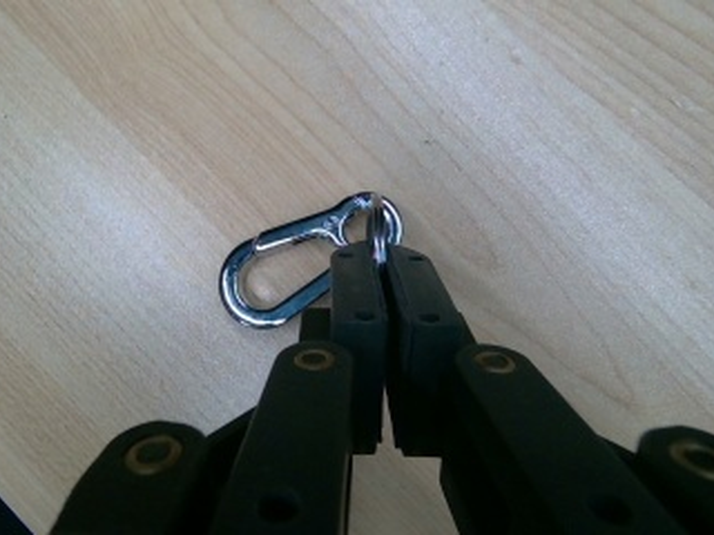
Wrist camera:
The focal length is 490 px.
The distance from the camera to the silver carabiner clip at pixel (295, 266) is 125 mm.
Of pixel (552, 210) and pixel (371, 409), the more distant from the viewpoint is pixel (552, 210).
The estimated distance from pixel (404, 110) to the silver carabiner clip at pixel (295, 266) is 49 mm.
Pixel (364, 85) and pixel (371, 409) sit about 85 mm from each other.
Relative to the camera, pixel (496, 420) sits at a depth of 61 mm.
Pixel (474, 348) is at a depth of 76 mm.
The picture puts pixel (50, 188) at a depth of 126 mm.
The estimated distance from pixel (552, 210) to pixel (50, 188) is 132 mm.
